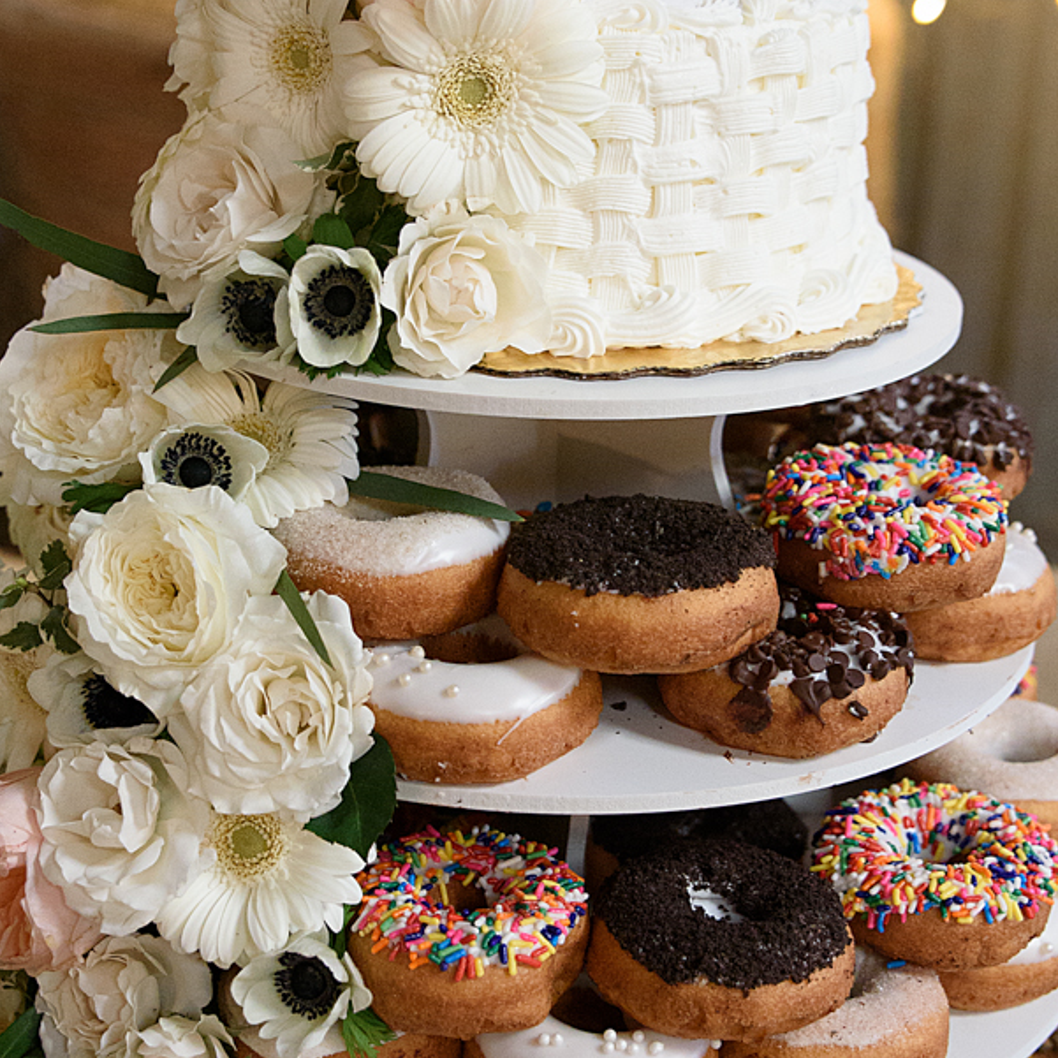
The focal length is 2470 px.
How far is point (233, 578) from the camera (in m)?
0.721
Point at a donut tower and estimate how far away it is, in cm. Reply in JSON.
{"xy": [722, 972], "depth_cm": 76.7}
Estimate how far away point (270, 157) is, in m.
0.749
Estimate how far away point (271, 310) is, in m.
0.747
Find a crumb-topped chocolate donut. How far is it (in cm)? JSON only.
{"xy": [719, 940], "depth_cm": 77.8}
